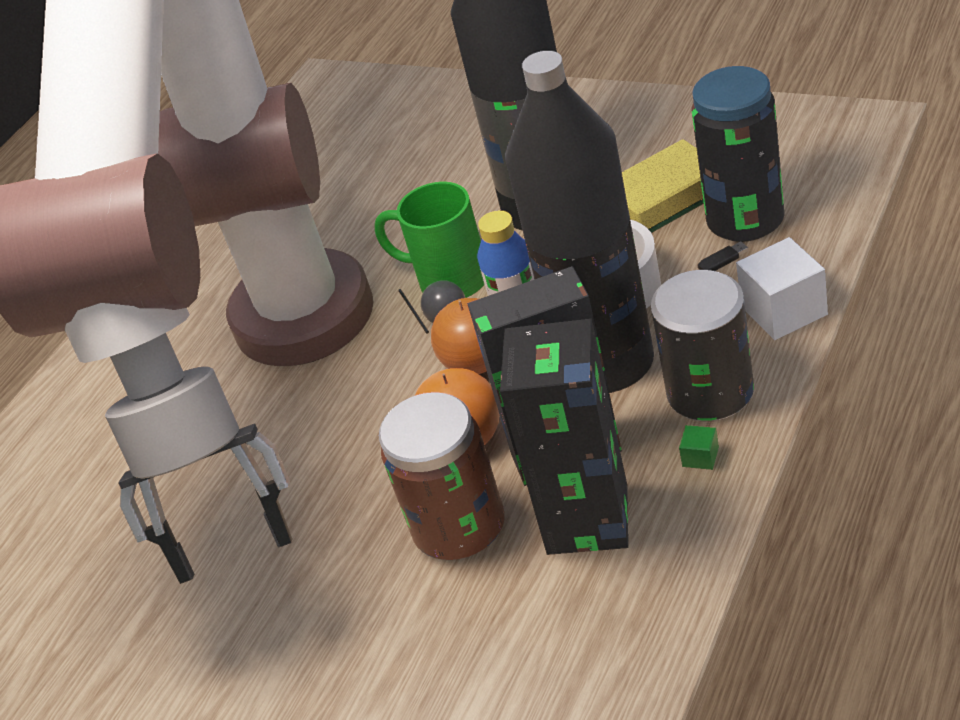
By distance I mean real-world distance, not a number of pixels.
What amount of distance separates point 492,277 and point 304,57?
188.6 centimetres

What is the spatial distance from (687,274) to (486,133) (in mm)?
297

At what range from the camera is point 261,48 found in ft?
10.208

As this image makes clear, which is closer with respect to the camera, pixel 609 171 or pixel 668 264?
pixel 609 171

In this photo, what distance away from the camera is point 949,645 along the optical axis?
5.622ft

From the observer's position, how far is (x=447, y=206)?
138.6 centimetres

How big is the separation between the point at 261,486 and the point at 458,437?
0.495ft

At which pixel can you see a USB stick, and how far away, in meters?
[722,257], 1.335 meters

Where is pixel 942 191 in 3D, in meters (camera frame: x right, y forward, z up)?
(0.742, 2.304, 0.270)

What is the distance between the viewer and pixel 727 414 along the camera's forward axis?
119.2cm

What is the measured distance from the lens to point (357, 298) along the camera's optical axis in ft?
4.473

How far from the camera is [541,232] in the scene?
1.138 meters

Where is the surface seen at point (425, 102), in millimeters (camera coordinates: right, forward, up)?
(-62, 1647, 295)

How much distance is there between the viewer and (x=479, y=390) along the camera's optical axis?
3.930 feet

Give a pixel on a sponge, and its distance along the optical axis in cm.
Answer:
(664,186), 138.9 cm

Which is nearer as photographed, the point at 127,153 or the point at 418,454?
the point at 127,153

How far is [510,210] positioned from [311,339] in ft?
0.802

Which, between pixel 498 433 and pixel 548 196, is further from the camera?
pixel 498 433

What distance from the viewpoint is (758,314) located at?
126.0cm
